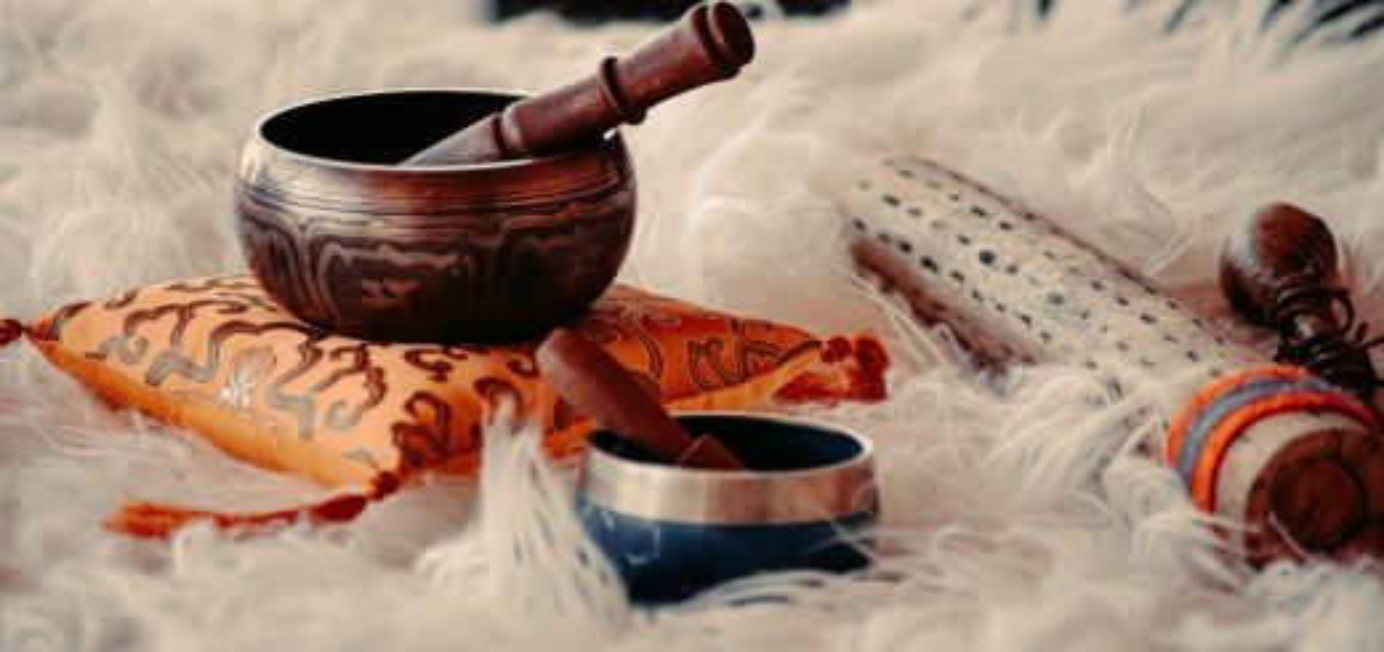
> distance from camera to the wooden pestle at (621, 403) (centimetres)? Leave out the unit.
92.9
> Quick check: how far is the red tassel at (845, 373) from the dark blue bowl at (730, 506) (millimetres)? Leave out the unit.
202
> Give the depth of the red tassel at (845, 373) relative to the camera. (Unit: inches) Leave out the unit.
43.3
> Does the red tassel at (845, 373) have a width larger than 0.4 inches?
Yes
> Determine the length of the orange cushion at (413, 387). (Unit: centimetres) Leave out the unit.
25.7
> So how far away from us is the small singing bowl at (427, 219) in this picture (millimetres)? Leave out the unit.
1009
